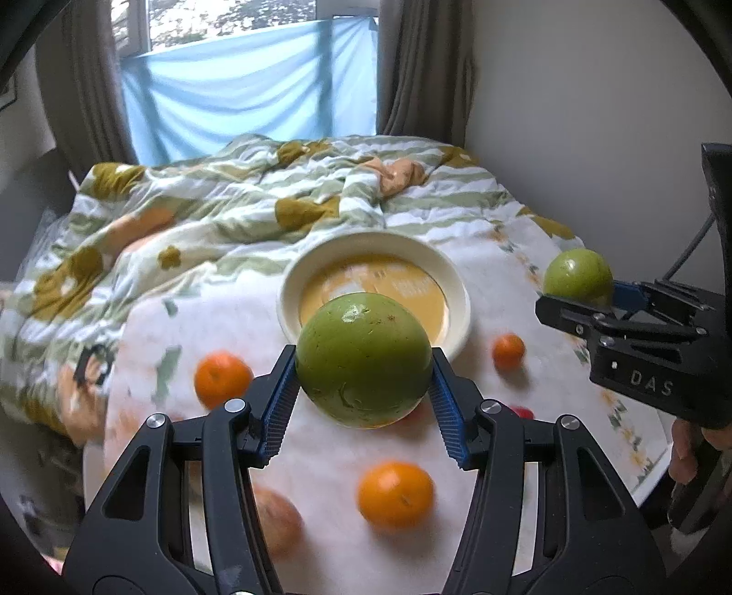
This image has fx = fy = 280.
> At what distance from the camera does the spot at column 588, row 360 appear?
0.256 m
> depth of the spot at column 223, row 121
1.123 m
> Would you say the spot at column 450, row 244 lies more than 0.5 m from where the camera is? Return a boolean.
false
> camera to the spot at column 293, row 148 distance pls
1.017 m
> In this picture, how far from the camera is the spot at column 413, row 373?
0.085 m
